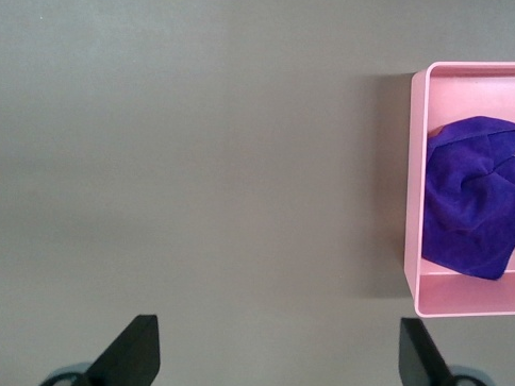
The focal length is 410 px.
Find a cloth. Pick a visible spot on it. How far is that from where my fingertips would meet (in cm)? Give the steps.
Where the fingertips would meet: pixel (284, 327), depth ≈ 16.4 cm
Cloth: pixel (482, 188), depth ≈ 56.9 cm
Forward = object depth − fingertip depth = 56.9 − 16.4 = 40.5 cm
Right of the fingertips ≈ 24.8 cm
Down from the fingertips ≈ -4.4 cm
Straight-line distance = √(forward² + right² + down²) = √(40.5² + 24.8² + (-4.4)²) = 47.7 cm
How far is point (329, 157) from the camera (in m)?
0.586
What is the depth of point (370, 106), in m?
0.572
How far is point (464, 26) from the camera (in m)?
0.551
